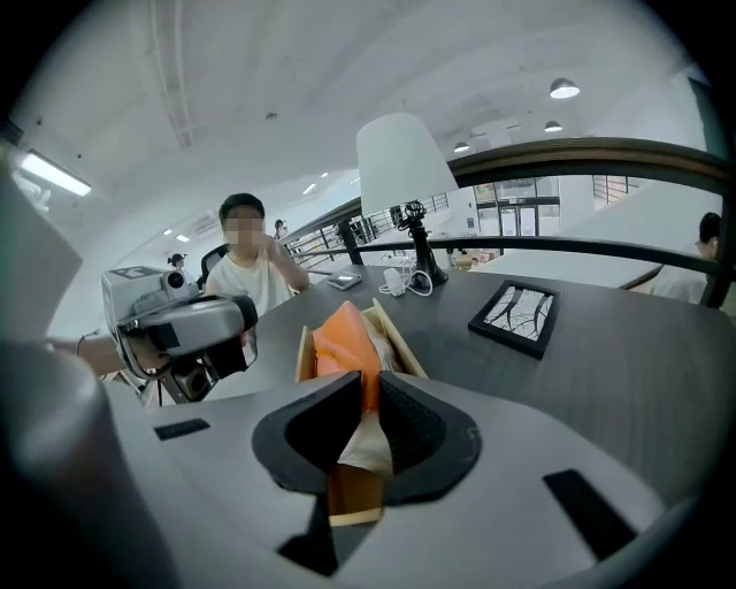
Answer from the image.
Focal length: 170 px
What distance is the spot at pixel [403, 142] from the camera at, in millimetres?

about 245 mm

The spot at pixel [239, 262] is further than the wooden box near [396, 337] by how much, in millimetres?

about 530 mm

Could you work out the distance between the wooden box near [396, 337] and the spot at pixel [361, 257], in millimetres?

about 853 mm

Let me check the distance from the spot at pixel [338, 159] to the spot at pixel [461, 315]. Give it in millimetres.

about 4492 mm

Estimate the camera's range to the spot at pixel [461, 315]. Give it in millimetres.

about 273 mm

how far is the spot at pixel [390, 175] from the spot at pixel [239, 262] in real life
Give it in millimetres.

about 777 mm

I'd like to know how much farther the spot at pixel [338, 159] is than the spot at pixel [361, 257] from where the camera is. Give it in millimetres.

about 2444 mm

